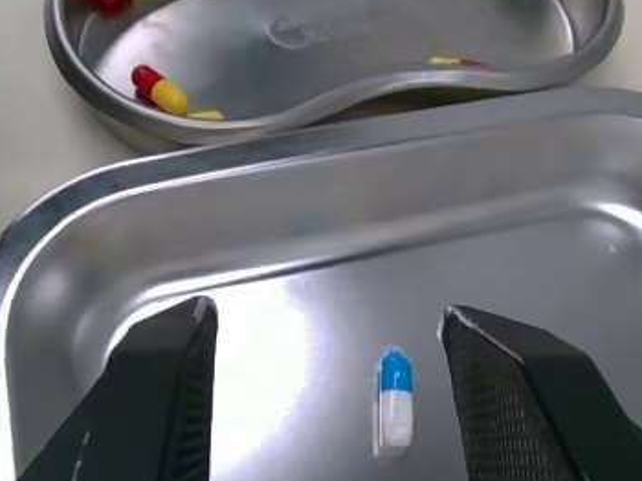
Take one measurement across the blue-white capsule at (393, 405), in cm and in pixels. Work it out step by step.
True size ~ 2.5 cm
Endpoints: (393, 349), (393, 454)
Size in the image = 454 - 349 = 105 px
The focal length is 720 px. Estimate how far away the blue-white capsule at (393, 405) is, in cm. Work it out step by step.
Depth = focal length * true size / size in the image = 720 * 2.5 / 105 = 17.1 cm
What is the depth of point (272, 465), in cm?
16.3
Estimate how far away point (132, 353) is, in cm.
8.1
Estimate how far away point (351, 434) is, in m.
0.168
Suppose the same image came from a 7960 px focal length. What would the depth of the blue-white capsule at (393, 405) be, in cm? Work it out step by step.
Depth = focal length * true size / size in the image = 7960 * 2.5 / 105 = 189.5 cm
